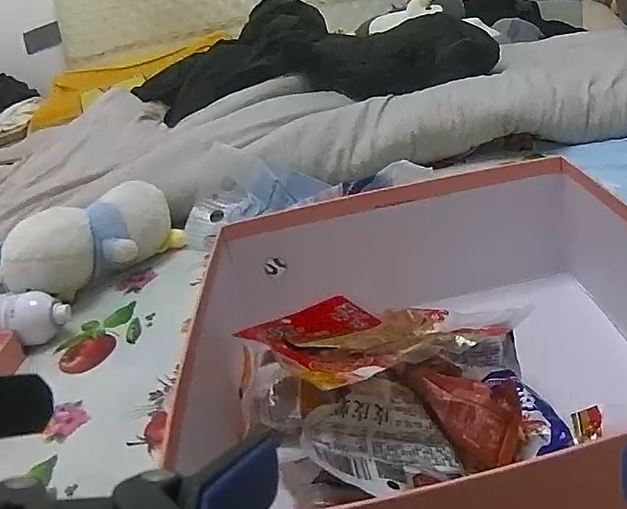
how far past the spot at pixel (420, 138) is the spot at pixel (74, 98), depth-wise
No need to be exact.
106 centimetres
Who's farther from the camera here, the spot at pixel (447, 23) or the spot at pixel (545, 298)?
the spot at pixel (447, 23)
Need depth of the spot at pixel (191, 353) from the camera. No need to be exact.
38 centimetres
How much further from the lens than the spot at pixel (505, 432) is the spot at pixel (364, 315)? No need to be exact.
8 centimetres
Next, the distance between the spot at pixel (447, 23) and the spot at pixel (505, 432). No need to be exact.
93 centimetres
